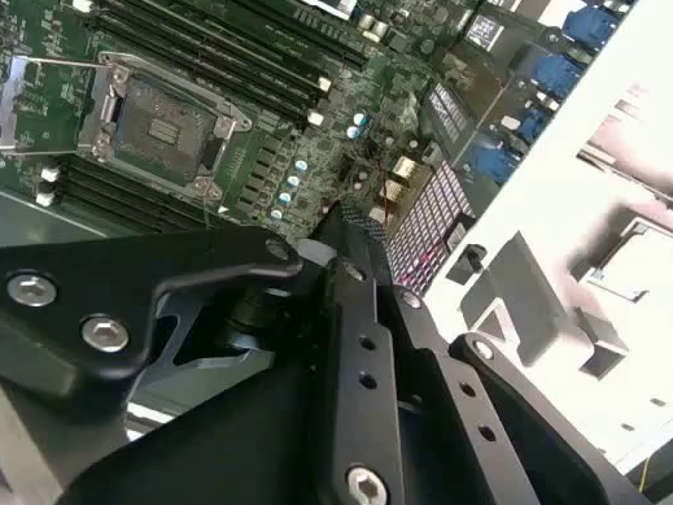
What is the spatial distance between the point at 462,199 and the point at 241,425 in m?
0.213

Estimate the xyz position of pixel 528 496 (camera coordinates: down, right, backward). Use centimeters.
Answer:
(3.6, 2.9, -7.6)

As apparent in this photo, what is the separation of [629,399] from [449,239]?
376mm

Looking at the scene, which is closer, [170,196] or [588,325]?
[170,196]

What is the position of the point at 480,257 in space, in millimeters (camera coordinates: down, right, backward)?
(2, 59, -215)

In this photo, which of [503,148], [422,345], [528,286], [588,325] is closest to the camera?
[422,345]

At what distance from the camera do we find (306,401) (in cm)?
8.6

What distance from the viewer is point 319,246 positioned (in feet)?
0.463

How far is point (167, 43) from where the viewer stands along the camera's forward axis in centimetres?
31.2

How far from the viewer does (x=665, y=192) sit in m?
0.375

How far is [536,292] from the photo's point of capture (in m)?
0.304

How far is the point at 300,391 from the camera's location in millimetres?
87

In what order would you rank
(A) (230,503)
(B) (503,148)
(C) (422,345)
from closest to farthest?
(A) (230,503), (C) (422,345), (B) (503,148)

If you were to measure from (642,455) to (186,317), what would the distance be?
23.09 inches

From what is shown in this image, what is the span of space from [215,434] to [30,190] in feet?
1.197

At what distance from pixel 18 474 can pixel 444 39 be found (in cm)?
31.1

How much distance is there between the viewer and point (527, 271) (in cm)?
32.7

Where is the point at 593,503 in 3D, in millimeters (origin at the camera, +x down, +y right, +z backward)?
(44, 45, -90)

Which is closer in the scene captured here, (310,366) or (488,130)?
(310,366)

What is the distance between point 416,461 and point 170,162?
31.1 centimetres

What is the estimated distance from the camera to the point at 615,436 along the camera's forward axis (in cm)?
52.0

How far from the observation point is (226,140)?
1.121ft
